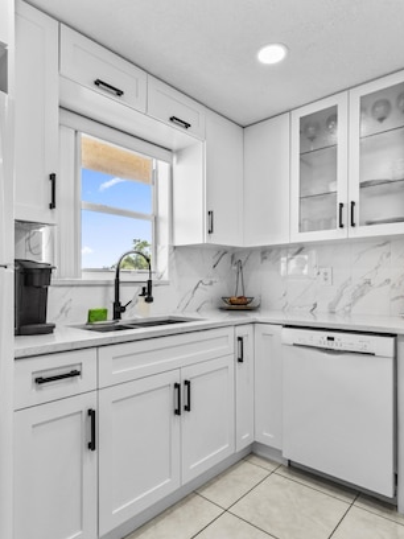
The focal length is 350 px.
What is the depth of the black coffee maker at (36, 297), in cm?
153.5
